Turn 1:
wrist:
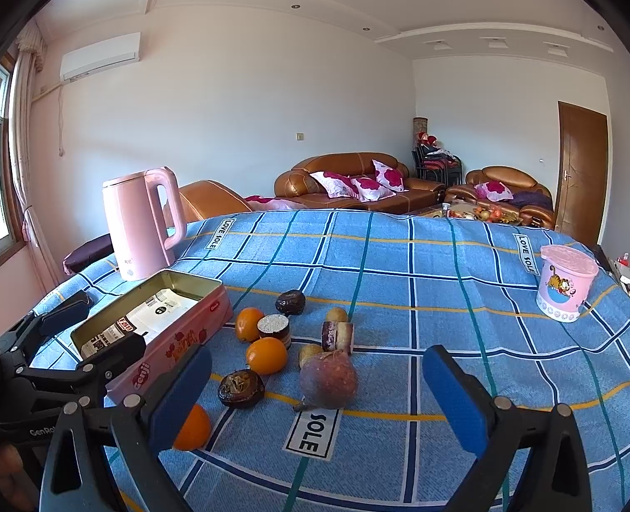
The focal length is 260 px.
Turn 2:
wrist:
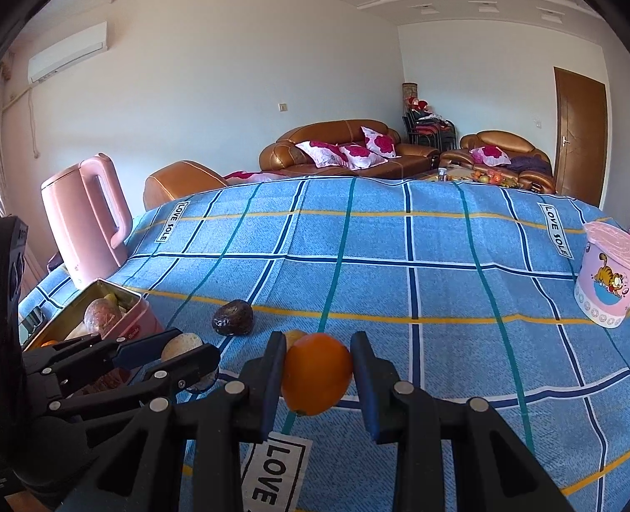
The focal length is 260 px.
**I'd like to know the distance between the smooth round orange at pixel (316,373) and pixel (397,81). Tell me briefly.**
roughly 4.61 meters

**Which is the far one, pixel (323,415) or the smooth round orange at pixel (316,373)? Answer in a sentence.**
The farther one is pixel (323,415).

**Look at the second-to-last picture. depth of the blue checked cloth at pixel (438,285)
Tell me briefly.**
Close to 0.34 meters.

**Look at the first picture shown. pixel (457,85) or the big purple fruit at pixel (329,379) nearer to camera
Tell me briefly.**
The big purple fruit at pixel (329,379).

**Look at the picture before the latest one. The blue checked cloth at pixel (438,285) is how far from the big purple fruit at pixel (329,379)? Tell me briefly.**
Roughly 0.24 meters in a straight line.

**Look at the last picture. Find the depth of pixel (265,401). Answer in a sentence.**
I'd say 0.07 meters.

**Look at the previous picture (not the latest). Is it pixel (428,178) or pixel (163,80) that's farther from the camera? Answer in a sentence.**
Pixel (428,178) is further.

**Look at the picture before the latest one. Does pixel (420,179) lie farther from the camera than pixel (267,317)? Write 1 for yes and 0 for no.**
1

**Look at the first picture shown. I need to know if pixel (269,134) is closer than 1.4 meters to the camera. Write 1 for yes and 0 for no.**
0

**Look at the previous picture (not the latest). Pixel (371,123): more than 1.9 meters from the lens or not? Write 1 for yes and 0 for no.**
1

